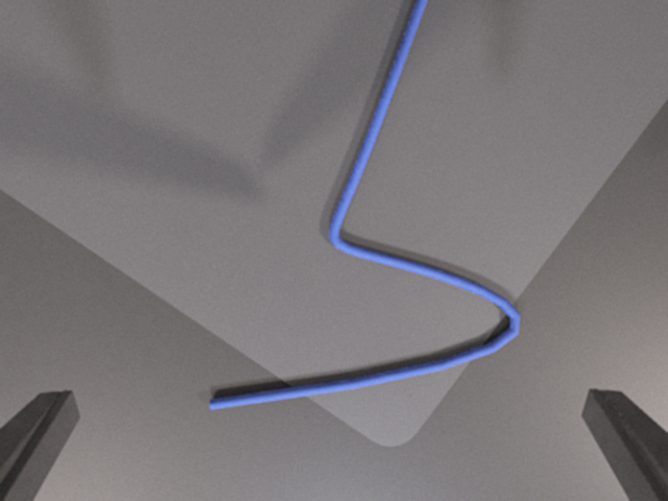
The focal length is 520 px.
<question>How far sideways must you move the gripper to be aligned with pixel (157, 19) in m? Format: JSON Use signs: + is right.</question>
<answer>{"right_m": -0.050}</answer>
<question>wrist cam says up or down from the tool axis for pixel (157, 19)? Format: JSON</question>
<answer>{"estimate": "up"}</answer>
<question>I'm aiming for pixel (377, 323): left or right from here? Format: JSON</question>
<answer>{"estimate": "right"}</answer>
